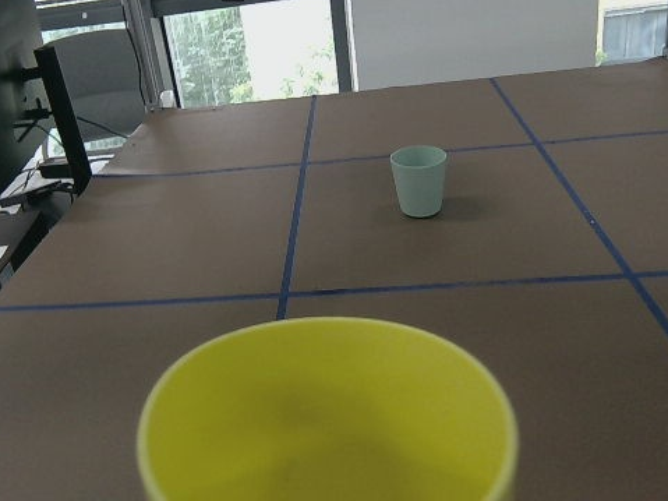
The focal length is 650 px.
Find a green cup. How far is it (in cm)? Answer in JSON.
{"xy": [419, 165], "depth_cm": 94.3}
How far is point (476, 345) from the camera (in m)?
0.66
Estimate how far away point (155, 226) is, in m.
1.00
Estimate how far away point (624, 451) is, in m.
0.53
